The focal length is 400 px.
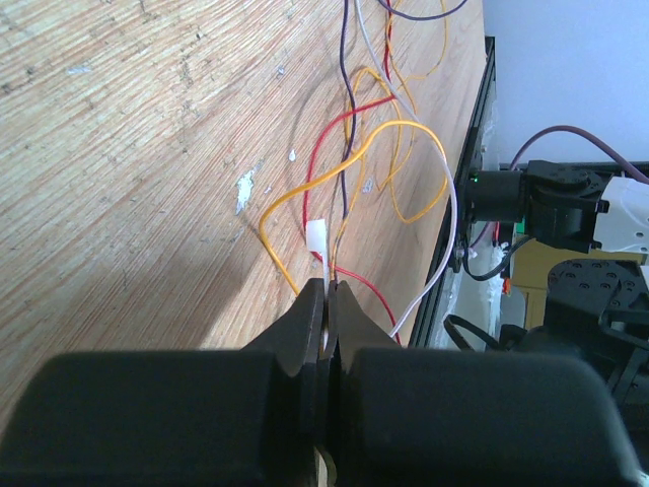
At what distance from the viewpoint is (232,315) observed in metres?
0.15

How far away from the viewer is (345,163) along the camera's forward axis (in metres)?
0.18

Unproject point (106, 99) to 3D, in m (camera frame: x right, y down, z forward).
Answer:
(-0.056, -0.037, 0.101)

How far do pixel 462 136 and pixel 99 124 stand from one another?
1.548 ft

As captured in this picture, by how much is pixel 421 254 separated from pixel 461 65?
9.54 inches

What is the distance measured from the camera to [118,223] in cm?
10.6

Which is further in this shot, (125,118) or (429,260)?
(429,260)

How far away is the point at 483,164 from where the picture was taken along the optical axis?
23.11 inches

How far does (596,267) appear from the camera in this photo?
311mm

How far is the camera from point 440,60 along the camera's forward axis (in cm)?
37.5

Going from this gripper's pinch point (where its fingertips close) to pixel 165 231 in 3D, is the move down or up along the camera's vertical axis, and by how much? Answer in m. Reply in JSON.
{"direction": "up", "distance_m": 0.022}

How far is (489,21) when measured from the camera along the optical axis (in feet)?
2.16

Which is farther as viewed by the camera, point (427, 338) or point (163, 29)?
point (427, 338)

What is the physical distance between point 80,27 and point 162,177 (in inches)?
1.60

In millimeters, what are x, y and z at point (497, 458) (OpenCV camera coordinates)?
(13, 16, 29)

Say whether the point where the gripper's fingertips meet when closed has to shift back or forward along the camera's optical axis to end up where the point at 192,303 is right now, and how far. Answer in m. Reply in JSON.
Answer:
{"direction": "back", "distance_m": 0.019}

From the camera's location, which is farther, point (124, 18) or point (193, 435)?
point (124, 18)

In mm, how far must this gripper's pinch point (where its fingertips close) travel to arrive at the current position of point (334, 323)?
52

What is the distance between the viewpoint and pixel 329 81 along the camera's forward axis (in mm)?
197

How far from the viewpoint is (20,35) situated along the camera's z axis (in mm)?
83

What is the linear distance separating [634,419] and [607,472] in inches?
10.65

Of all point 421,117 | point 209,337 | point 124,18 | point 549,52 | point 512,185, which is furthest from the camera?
point 549,52

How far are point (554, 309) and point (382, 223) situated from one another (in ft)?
0.48

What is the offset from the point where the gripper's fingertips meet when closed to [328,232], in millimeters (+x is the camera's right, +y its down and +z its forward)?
(8, -24, 58)

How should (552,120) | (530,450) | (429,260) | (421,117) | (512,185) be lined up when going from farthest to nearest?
(552,120) > (512,185) > (429,260) > (421,117) > (530,450)

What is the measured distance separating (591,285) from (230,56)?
298mm

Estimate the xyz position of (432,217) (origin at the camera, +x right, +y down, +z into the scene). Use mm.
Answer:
(106, -27, 392)
